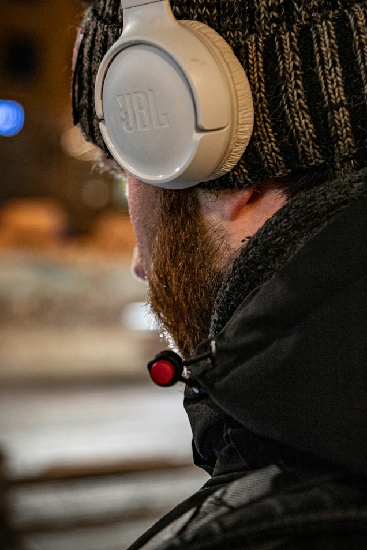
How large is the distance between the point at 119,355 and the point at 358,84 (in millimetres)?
7155

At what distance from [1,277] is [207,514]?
6484 millimetres

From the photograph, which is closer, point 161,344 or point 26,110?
point 161,344

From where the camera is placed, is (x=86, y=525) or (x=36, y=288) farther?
(x=36, y=288)

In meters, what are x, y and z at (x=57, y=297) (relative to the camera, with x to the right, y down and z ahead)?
(-1.14, 0.20, 7.16)

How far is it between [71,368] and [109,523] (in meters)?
4.96

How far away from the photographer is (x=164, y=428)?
654 centimetres

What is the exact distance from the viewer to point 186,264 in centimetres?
89

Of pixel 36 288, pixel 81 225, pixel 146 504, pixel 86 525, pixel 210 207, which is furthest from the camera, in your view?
pixel 81 225

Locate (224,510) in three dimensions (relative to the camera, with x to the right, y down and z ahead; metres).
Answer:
(0.03, 0.20, 0.66)

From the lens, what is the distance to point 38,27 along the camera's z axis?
47.7 feet

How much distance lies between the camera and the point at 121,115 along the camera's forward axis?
0.85 meters

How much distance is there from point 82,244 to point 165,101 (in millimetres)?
6925

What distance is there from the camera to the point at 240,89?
0.78 m

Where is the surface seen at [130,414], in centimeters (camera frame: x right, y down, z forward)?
(-46, 121, 685)

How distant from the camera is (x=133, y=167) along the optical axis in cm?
85

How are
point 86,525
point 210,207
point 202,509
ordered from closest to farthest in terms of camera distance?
point 202,509 < point 210,207 < point 86,525

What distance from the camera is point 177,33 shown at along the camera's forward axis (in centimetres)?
78

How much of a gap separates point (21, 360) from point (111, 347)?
2.88ft

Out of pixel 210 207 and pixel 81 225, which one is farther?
pixel 81 225

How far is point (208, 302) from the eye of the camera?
885 mm

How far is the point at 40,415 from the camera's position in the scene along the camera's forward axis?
6.45 meters

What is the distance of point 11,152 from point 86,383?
4897 millimetres
